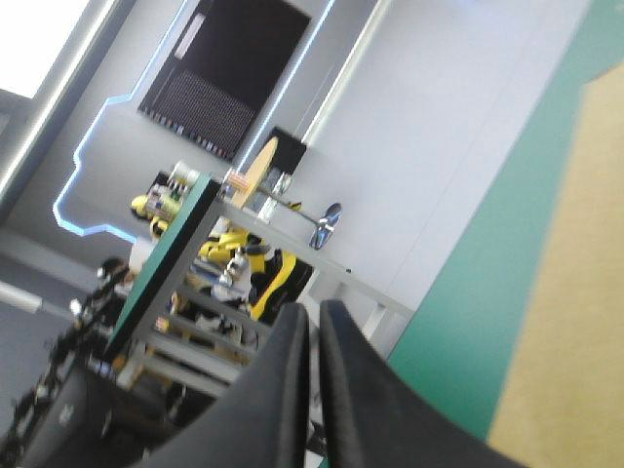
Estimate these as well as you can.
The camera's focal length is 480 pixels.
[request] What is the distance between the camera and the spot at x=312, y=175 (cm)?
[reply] Maybe 476.6 cm.
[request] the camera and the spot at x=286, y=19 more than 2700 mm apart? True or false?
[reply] True
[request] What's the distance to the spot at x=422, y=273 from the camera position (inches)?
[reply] 83.9 in from the camera.
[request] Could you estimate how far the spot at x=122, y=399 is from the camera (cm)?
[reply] The camera is 167.6 cm from the spot at x=122, y=399.
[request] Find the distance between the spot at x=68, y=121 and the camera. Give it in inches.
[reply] The spot at x=68, y=121 sits about 198.7 in away.
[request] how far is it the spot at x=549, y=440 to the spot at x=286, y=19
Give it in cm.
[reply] Close to 514.4 cm.
